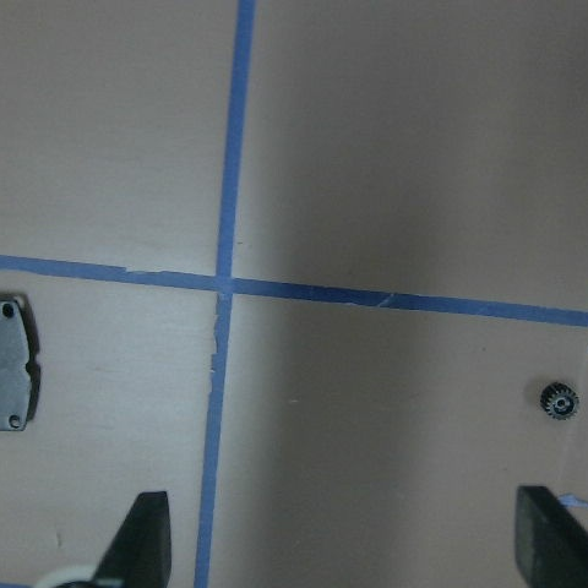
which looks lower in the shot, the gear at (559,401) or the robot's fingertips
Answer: the robot's fingertips
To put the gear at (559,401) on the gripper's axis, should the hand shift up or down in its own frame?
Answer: down
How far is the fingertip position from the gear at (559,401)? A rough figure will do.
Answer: 0.26 m
